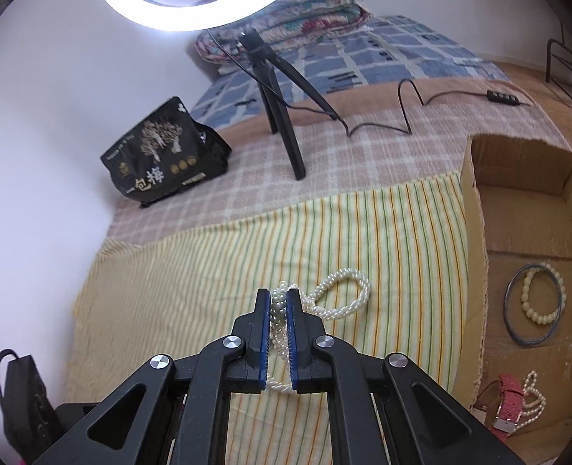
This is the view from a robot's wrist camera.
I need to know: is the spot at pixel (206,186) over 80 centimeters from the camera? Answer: no
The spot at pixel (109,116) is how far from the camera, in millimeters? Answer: 458 millimeters
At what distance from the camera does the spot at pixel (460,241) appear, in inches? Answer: 6.8 inches
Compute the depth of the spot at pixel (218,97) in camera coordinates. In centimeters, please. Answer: 70.1 centimeters
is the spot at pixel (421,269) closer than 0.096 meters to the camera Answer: no
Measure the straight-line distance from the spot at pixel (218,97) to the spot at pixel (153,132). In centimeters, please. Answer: 49.4 centimeters
